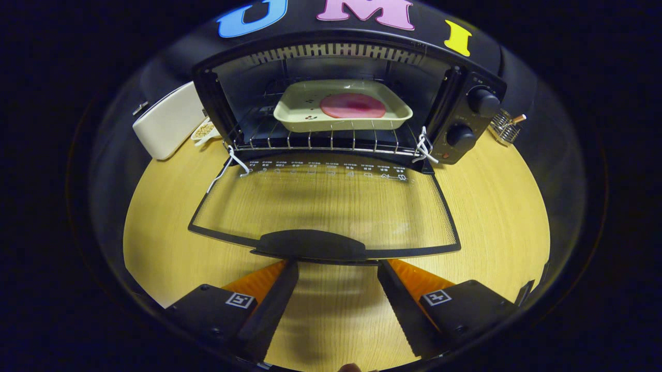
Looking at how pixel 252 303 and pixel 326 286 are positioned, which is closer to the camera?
pixel 252 303

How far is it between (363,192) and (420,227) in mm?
87

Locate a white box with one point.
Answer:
[168, 123]

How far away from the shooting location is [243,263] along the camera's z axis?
15.9cm

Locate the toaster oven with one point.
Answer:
[465, 77]

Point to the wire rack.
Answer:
(320, 140)

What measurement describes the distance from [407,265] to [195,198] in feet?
0.978

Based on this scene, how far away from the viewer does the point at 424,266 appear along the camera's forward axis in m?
0.158

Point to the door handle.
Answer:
(310,244)

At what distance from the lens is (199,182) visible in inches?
8.44

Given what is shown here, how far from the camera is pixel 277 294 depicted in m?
0.083

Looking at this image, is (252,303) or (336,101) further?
(336,101)

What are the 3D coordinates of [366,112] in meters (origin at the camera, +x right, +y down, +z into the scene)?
(0.034, -0.103, 0.168)

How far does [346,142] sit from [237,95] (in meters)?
0.155

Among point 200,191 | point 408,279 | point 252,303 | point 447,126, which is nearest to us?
point 252,303

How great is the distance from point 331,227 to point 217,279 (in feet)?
0.552

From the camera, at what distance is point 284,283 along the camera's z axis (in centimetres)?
10.0

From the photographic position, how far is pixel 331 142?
0.179 meters

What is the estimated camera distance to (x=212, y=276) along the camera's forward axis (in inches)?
5.72

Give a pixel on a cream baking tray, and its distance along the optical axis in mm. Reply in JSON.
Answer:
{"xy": [297, 110], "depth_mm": 172}

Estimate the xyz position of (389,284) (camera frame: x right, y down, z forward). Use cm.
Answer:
(4.0, 7.9, 10.5)

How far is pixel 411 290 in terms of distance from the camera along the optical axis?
0.081 metres
